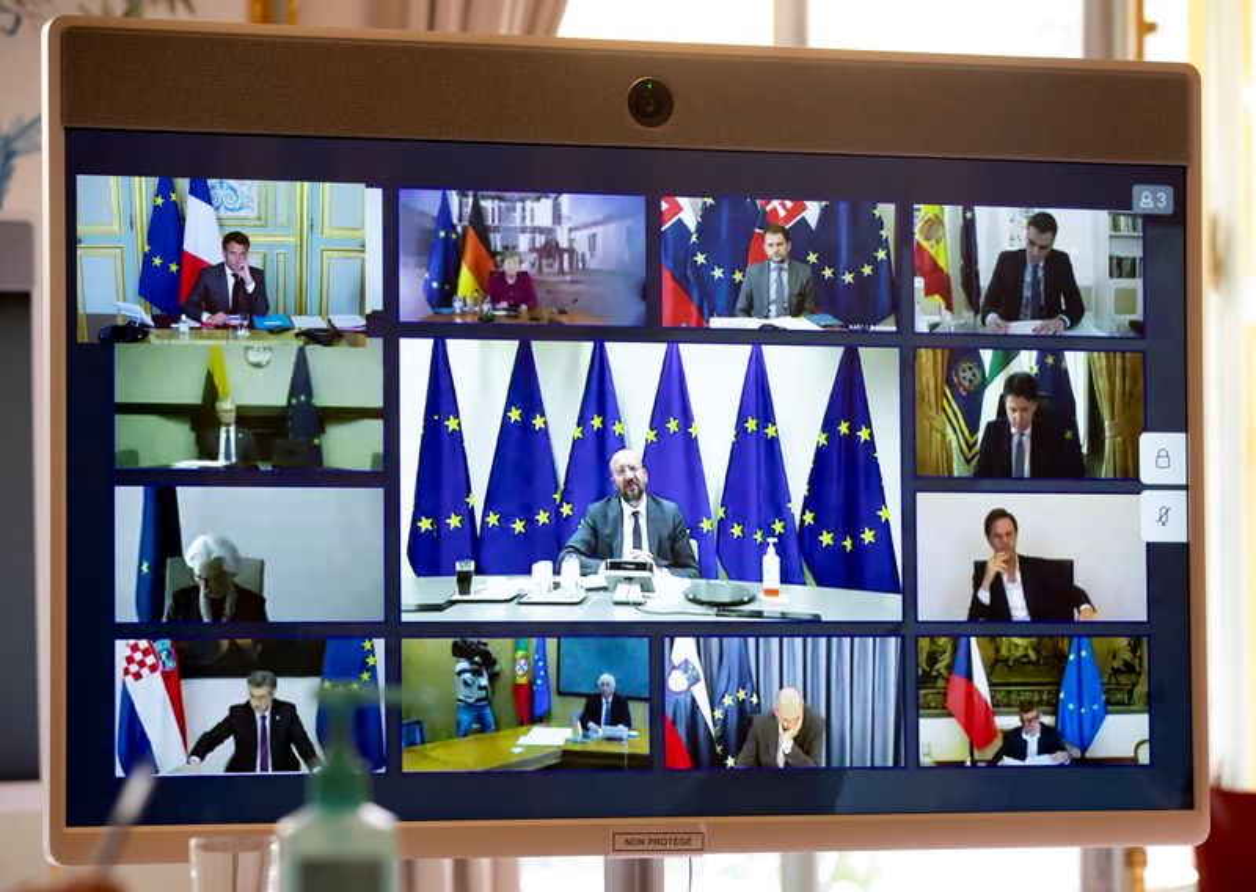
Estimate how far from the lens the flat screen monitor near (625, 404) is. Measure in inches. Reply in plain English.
The range from the camera to the flat screen monitor near (625, 404) is 82.8 in.

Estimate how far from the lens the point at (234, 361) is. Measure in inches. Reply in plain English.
The range from the camera to the point at (234, 361) is 81.8 in.

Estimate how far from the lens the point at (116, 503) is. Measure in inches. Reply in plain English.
The range from the camera to the point at (116, 503) is 81.3 in.

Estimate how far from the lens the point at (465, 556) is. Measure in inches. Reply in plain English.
The range from the camera to the point at (465, 556) is 82.7 in.

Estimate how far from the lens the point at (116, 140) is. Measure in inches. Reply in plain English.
The range from the camera to the point at (116, 140) is 81.7 in.

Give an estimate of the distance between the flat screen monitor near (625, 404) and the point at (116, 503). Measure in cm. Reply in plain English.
Straight-line distance, the flat screen monitor near (625, 404) to the point at (116, 503): 54.0 cm.

